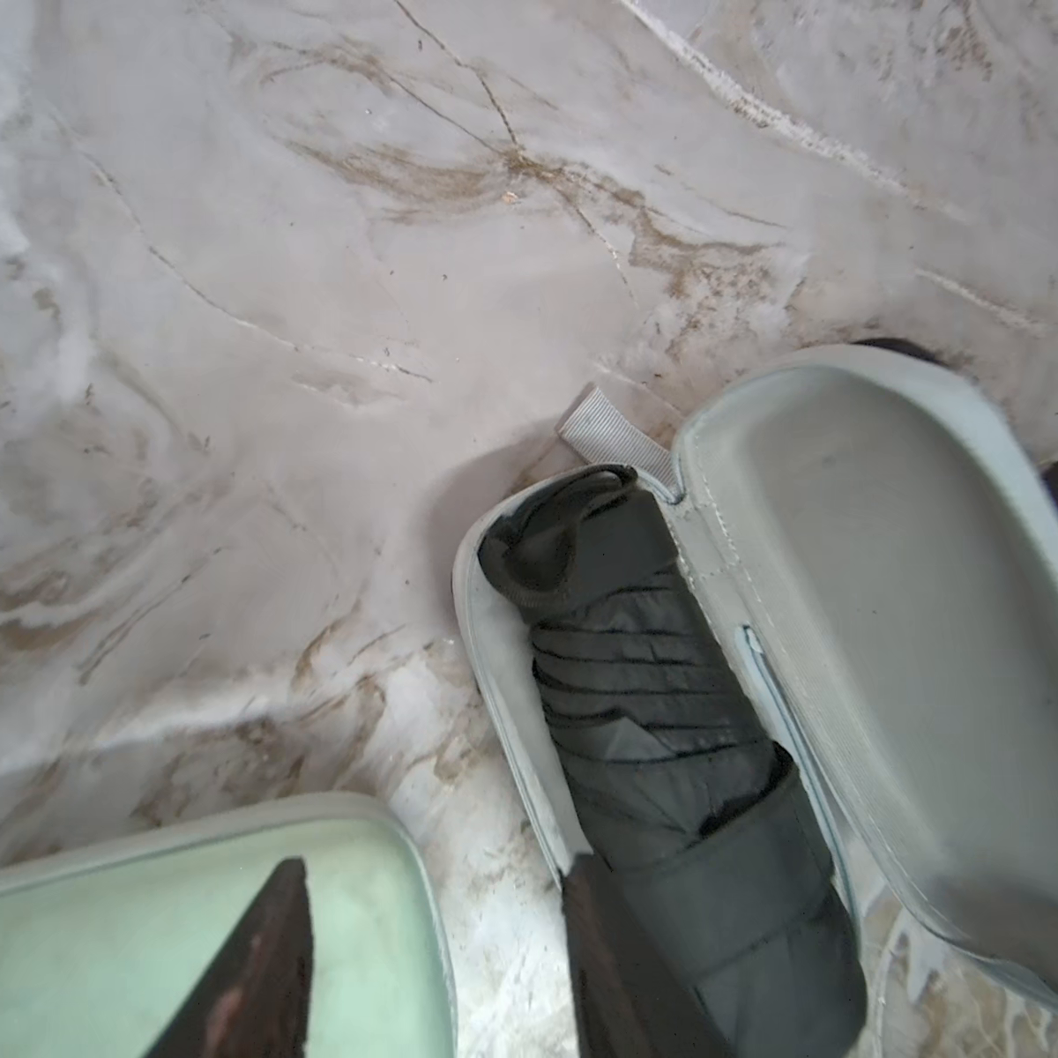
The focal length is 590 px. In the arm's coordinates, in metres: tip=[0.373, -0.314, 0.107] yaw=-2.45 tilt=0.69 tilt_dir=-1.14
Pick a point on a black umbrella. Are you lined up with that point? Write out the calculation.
Black umbrella: at (642, 698)
Spot straight below the gripper: (382, 782)
Error right in the image ~ 0.067 m
Error up in the image ~ 0.024 m
Image right, in the arm's axes = (cos(yaw), sin(yaw)) = (cos(-2.45), sin(-2.45)) = (-0.770, -0.638)
Image up, in the arm's axes = (-sin(yaw), cos(yaw)) = (0.638, -0.770)
Move = error right * image right + error up * image up = 0.067 * (-0.770, -0.638) + 0.024 * (0.638, -0.770) = (-0.036, -0.061) m
Target = tip + move = (0.373, -0.314) + (-0.036, -0.061) = (0.337, -0.375) m
Distance to move = sqrt((-0.036)**2 + (-0.061)**2) = 0.071 m
Lined up (within 0.02 m)? 0.071 >= 0.02, so no
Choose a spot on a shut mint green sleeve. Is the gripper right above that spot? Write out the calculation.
Shut mint green sleeve: at (20, 945)
Spot straight below the gripper: (382, 782)
Error right in the image ~ -0.083 m
Error up in the image ~ -0.023 m
Image right, in the arm's axes = (cos(yaw), sin(yaw)) = (cos(-2.45), sin(-2.45)) = (-0.770, -0.638)
Image up, in the arm's axes = (-sin(yaw), cos(yaw)) = (0.638, -0.770)
Move = error right * image right + error up * image up = -0.083 * (-0.770, -0.638) + (-0.023) * (0.638, -0.770) = (0.049, 0.071) m
Target = tip + move = (0.373, -0.314) + (0.049, 0.071) = (0.422, -0.243) m
Distance to move = sqrt(0.049**2 + 0.071**2) = 0.086 m
Lined up (within 0.02 m)? 0.086 >= 0.02, so no
